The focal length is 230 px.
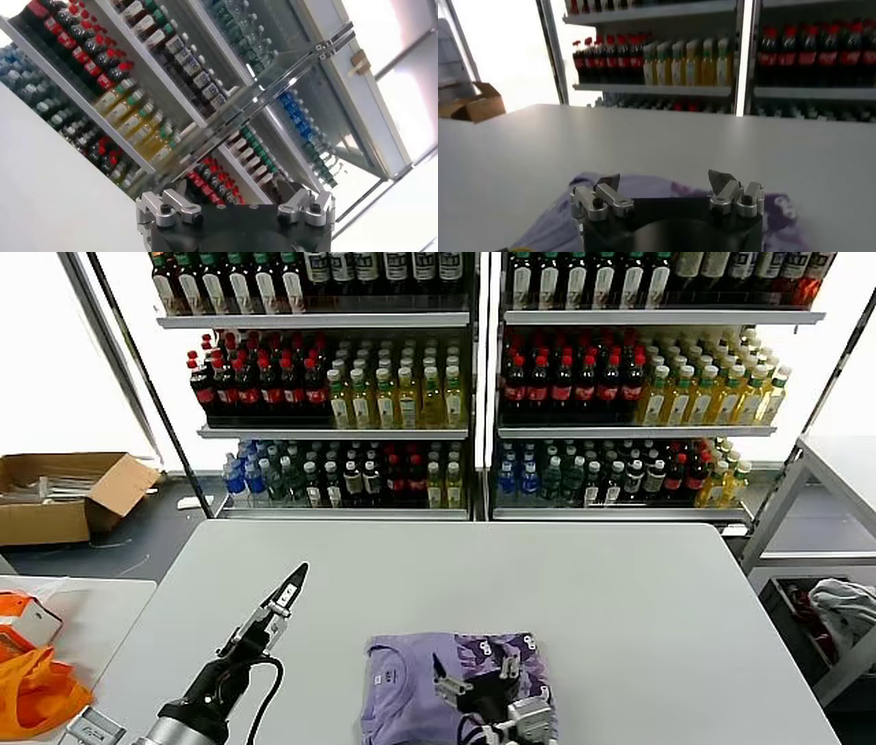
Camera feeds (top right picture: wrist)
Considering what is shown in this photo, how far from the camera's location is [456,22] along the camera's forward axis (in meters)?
2.269

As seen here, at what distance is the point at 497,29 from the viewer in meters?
2.190

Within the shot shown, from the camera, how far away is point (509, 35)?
2167 mm

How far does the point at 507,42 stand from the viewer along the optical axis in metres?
2.207

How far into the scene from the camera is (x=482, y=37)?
228.1 cm

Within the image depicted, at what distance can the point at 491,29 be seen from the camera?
2209 mm

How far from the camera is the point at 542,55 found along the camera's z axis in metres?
2.135

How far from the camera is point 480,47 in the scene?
232.8 cm

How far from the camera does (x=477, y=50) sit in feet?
7.695
